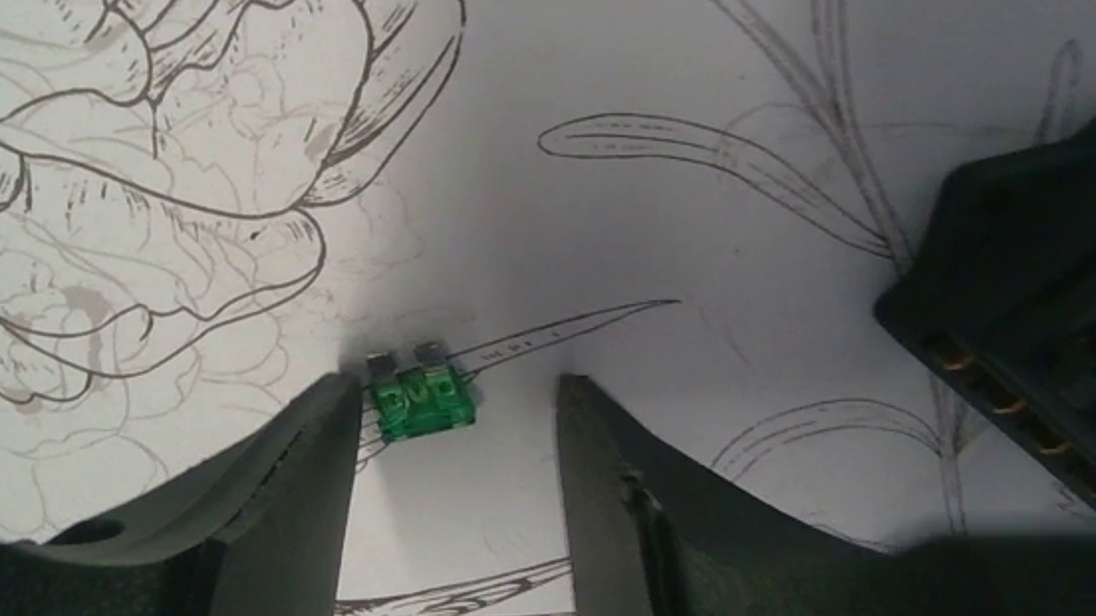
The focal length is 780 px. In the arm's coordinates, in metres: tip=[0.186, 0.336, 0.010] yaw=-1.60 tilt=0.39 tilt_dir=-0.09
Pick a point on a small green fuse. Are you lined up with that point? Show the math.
Small green fuse: at (421, 402)
Spot straight below the gripper: (437, 389)
Gap right in the image ~ -0.003 m
Gap up in the image ~ -0.002 m
Image right, in the arm's axes = (cos(yaw), sin(yaw)) = (cos(-1.60), sin(-1.60)) = (-0.029, -1.000)
Image up, in the arm's axes = (-sin(yaw), cos(yaw)) = (1.000, -0.029)
Move = gap right * image right + gap up * image up = -0.003 * (-0.029, -1.000) + (-0.002) * (1.000, -0.029) = (-0.002, 0.003) m
New position = tip + move = (0.186, 0.336) + (-0.002, 0.003) = (0.184, 0.339) m
Distance to move = sqrt((-0.002)**2 + 0.003**2) = 0.004 m
Lined up (within 0.02 m)? 0.004 < 0.02, so yes
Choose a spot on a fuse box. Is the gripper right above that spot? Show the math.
Fuse box: at (1011, 308)
Spot straight below the gripper: (437, 389)
Gap right in the image ~ 0.090 m
Gap up in the image ~ 0.027 m
Image right, in the arm's axes = (cos(yaw), sin(yaw)) = (cos(-1.60), sin(-1.60)) = (-0.029, -1.000)
Image up, in the arm's axes = (-sin(yaw), cos(yaw)) = (1.000, -0.029)
Move = gap right * image right + gap up * image up = 0.090 * (-0.029, -1.000) + 0.027 * (1.000, -0.029) = (0.024, -0.091) m
New position = tip + move = (0.186, 0.336) + (0.024, -0.091) = (0.210, 0.245) m
Distance to move = sqrt(0.024**2 + (-0.091)**2) = 0.094 m
Lined up (within 0.02 m)? 0.094 >= 0.02, so no
